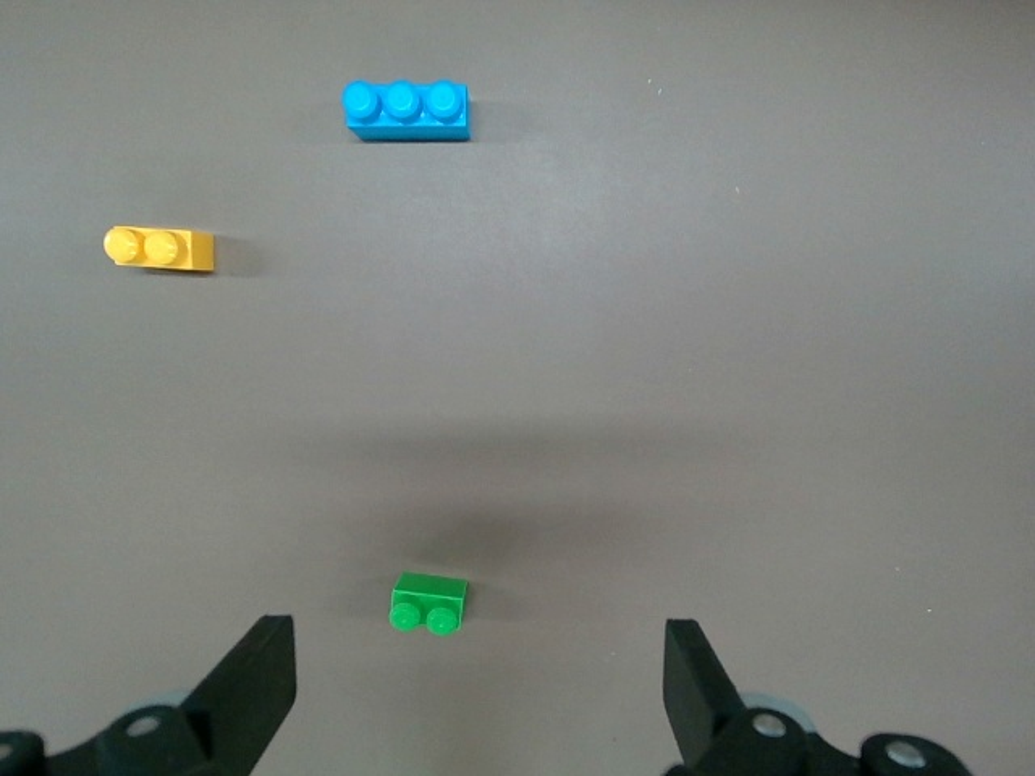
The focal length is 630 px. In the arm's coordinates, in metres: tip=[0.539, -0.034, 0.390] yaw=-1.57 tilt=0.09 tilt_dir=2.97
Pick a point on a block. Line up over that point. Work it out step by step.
Block: pixel (382, 112)
Spot straight below the gripper: (518, 384)
Gap right in the image ≈ -0.100 m
Gap up in the image ≈ 0.221 m
Image right, in the arm's axes = (cos(yaw), sin(yaw)) = (cos(-1.57), sin(-1.57)) = (0.001, -1.000)
Image up, in the arm's axes = (-sin(yaw), cos(yaw)) = (1.000, 0.001)
Move = gap right × image right + gap up × image up = -0.100 × (0.001, -1.000) + 0.221 × (1.000, 0.001) = (0.221, 0.100) m
Target = tip + move = (0.539, -0.034) + (0.221, 0.100) = (0.760, 0.066) m
Distance to move = √(0.221² + 0.100²) = 0.243 m
Lined up already (within 0.02 m)? 0.243 ≥ 0.02, so no
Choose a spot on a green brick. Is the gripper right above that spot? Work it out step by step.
Green brick: pixel (426, 598)
Spot straight below the gripper: (518, 384)
Gap right in the image ≈ -0.083 m
Gap up in the image ≈ -0.179 m
Image right, in the arm's axes = (cos(yaw), sin(yaw)) = (cos(-1.57), sin(-1.57)) = (0.001, -1.000)
Image up, in the arm's axes = (-sin(yaw), cos(yaw)) = (1.000, 0.001)
Move = gap right × image right + gap up × image up = -0.083 × (0.001, -1.000) + (-0.179) × (1.000, 0.001) = (-0.179, 0.083) m
Target = tip + move = (0.539, -0.034) + (-0.179, 0.083) = (0.360, 0.049) m
Distance to move = √((-0.179)² + 0.083²) = 0.197 m
Lined up (within 0.02 m)? 0.197 ≥ 0.02, so no
